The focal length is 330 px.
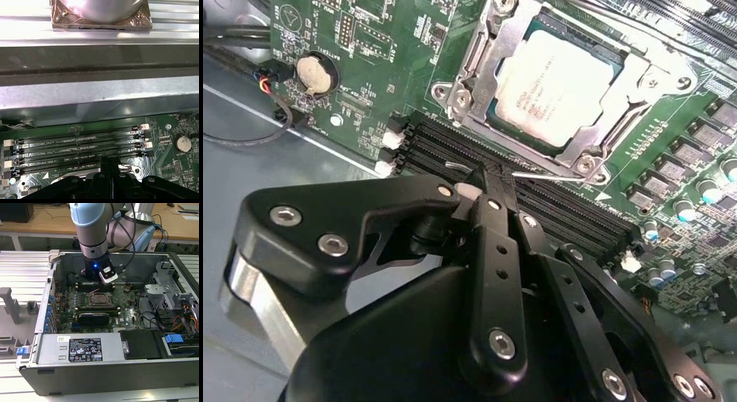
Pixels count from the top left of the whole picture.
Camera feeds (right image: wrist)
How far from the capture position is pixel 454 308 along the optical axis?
75mm

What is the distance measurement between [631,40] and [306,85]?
0.531 feet

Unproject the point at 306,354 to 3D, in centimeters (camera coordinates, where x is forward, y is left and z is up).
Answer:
(5.3, 2.6, -2.5)

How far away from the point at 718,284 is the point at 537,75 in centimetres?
16.5

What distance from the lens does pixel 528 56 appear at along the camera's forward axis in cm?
14.0

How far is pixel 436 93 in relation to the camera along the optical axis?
16.9cm

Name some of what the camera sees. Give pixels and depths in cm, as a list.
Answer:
- closed cpu cover [479, 62]: 14.9 cm
- thin locking lever [545, 175]: 18.0 cm

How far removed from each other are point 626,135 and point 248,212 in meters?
0.15

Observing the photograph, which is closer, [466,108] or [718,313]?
[466,108]

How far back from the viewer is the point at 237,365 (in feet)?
0.38

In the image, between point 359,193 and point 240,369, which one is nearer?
point 359,193

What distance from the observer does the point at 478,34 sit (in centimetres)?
14.2

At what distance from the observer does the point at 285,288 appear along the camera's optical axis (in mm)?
67

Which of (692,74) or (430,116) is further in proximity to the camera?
(430,116)

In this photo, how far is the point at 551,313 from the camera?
0.08 metres

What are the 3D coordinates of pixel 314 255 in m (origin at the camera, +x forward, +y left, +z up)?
(0.065, 0.030, -0.011)

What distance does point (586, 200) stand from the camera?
18.3cm

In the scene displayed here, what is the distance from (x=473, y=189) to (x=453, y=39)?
0.07m
